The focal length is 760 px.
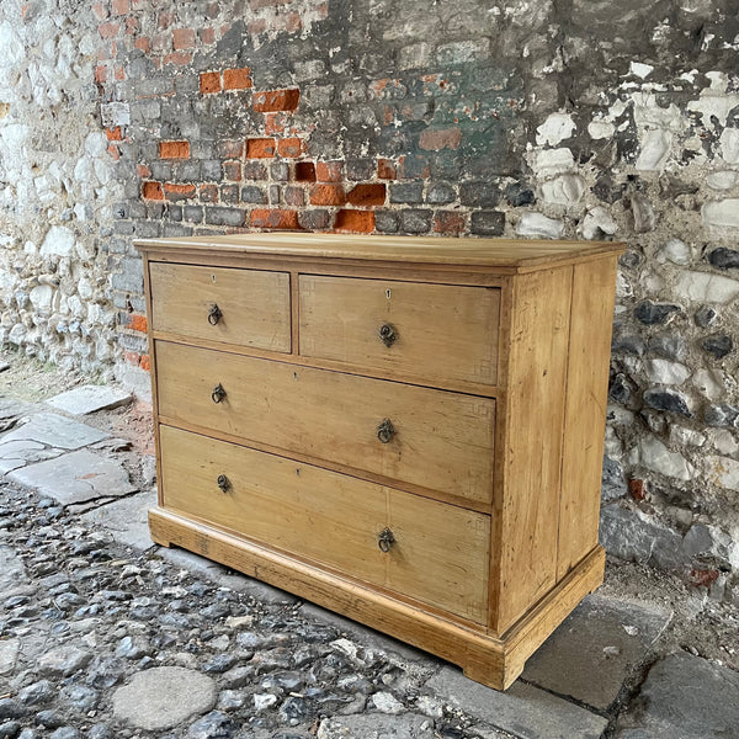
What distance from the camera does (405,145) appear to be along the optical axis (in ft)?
8.64

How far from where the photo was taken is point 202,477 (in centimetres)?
248

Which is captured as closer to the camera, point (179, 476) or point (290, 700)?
point (290, 700)

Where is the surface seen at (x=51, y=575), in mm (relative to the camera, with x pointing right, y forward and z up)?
(-1008, 2410, -653)

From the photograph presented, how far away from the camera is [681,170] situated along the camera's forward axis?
2078 mm

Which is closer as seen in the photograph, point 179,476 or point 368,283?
point 368,283

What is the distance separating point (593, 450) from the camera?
2.21m

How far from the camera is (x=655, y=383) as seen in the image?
2.23 meters

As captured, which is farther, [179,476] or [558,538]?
[179,476]

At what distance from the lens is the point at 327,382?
2076mm

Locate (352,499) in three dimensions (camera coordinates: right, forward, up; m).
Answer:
(-0.05, 2.09, -0.36)

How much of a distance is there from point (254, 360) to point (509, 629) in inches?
40.4

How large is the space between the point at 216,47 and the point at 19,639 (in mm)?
2383

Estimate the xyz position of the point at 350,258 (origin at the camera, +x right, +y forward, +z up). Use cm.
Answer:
(-5, 193, 28)

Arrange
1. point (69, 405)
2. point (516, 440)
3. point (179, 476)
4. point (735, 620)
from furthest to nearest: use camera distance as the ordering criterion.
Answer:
point (69, 405) → point (179, 476) → point (735, 620) → point (516, 440)

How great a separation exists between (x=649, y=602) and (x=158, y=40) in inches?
120

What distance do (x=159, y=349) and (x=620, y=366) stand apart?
4.79ft

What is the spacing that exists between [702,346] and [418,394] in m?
0.86

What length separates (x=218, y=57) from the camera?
3184 millimetres

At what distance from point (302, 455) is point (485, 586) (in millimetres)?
642

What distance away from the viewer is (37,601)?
2262 mm

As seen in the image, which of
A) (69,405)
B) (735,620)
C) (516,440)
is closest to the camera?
(516,440)

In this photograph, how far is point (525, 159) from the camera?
2.36 m
